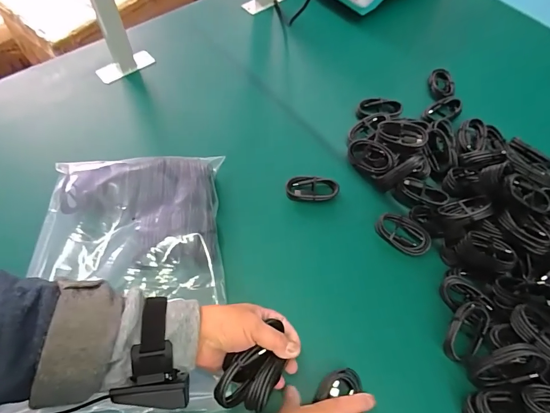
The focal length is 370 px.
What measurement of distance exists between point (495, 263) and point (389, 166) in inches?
7.54

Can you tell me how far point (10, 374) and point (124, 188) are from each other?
0.881 ft

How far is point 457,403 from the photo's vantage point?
1.409ft

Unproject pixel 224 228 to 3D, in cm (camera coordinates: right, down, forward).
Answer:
(-9.2, 3.9, 66.4)

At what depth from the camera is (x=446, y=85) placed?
67.1 cm

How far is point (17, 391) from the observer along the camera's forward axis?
29.2 centimetres

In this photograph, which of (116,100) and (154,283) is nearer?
(154,283)

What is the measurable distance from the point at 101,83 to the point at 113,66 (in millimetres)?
37

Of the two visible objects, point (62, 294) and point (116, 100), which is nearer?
point (62, 294)

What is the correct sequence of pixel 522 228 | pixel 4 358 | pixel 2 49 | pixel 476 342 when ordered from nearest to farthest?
pixel 4 358, pixel 476 342, pixel 522 228, pixel 2 49

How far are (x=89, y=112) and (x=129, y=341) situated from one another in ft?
1.702

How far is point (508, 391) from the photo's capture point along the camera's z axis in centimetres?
39.9

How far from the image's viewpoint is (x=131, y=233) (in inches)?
18.52

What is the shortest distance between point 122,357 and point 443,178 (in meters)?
0.491

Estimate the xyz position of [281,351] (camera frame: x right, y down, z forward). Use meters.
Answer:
(0.006, 0.139, 0.352)

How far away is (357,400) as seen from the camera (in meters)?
0.378

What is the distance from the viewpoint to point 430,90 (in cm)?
69.2

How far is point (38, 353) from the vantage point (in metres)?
0.286

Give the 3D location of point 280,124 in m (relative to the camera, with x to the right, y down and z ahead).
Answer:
(0.010, -0.150, 0.672)

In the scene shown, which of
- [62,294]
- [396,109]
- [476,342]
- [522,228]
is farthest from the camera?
[396,109]

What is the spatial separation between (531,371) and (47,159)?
822 millimetres

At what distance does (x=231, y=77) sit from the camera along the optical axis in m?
0.693

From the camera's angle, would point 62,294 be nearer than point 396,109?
Yes
